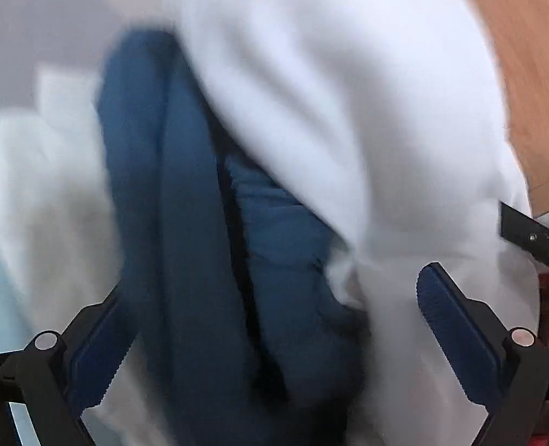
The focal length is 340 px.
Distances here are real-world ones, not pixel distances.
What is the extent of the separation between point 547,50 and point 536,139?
6.02 inches

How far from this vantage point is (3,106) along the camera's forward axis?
16.5cm

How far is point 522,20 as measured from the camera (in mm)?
322

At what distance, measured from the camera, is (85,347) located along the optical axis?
0.252 ft

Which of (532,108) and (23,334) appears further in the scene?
(532,108)

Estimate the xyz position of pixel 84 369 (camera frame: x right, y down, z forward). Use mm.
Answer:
(-51, 41, 74)

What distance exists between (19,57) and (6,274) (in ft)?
0.559

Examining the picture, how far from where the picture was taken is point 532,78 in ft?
1.198

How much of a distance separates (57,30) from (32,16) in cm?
3.6

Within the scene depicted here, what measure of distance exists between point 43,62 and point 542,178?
70.5 cm

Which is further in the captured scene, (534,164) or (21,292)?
(534,164)

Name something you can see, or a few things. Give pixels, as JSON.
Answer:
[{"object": "dark blue garment", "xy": [189, 204]}, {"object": "white cloth", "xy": [341, 68]}]

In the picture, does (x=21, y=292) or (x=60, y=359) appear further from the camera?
(x=21, y=292)

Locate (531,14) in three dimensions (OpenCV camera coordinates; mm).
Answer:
(382, -291, 307)

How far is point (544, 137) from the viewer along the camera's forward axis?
0.408 metres

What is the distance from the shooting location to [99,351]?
84 mm

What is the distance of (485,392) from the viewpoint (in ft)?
0.230

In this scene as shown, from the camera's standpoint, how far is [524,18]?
318 mm
